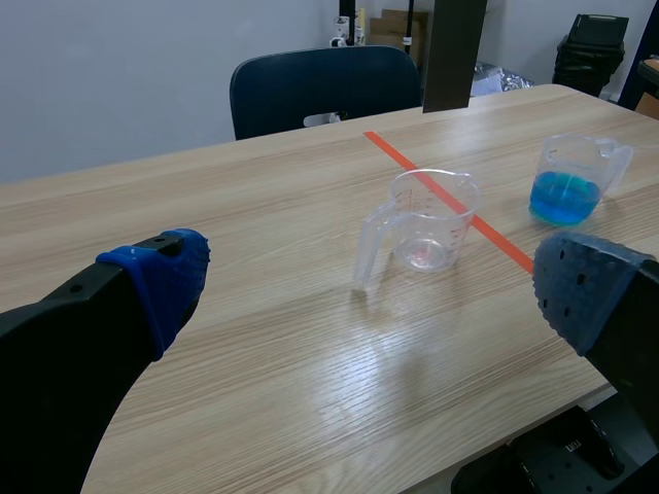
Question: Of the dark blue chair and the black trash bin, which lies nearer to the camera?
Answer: the dark blue chair

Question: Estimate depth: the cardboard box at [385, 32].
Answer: 259.5 centimetres

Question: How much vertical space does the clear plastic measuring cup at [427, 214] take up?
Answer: 8.7 centimetres

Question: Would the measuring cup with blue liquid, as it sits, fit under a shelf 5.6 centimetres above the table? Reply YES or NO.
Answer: NO

